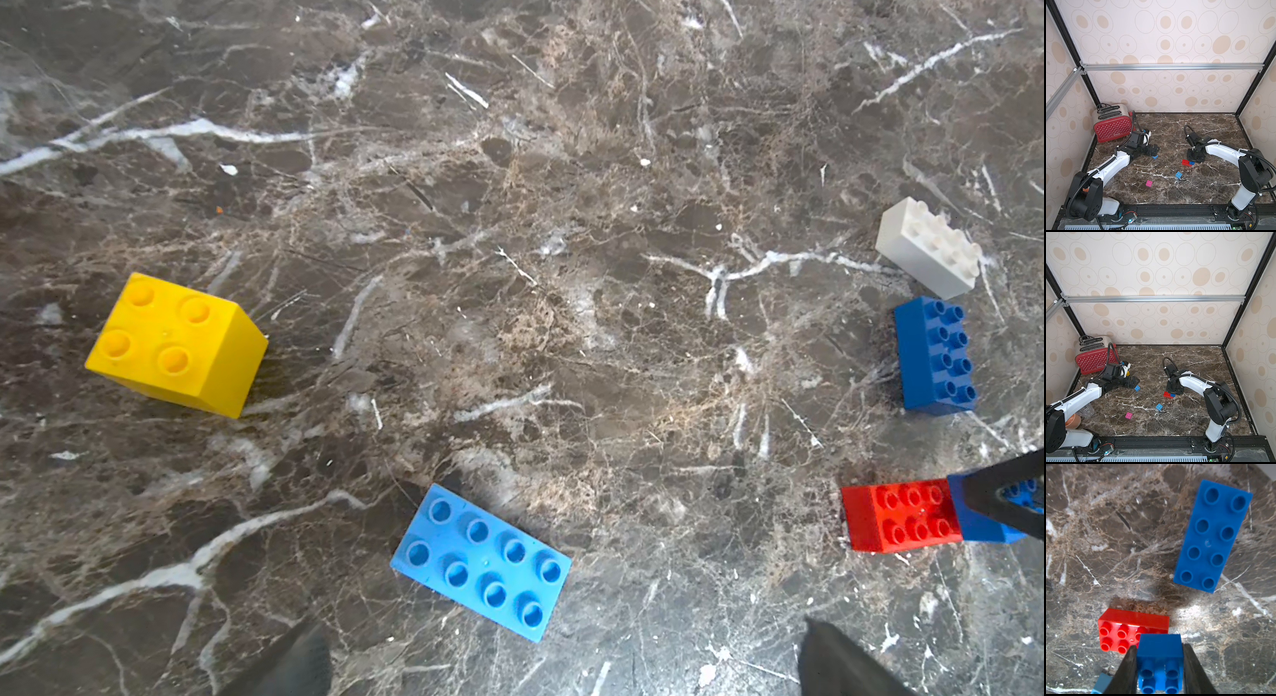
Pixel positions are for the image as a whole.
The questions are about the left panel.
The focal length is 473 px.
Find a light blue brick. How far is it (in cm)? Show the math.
Pixel: (482, 563)
Endpoints: (411, 524), (557, 602)
Size in the image = sqrt((557 - 411)^2 + (602 - 524)^2) = 166 px
Actual size ≈ 6.3 cm
Distance = focal length * actual size / size in the image = 473 * 6.3 / 166 = 18.0 cm
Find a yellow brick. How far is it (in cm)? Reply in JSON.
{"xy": [174, 341], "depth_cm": 15.0}
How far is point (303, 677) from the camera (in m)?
0.09
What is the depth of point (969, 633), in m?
0.27
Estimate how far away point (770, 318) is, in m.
0.28
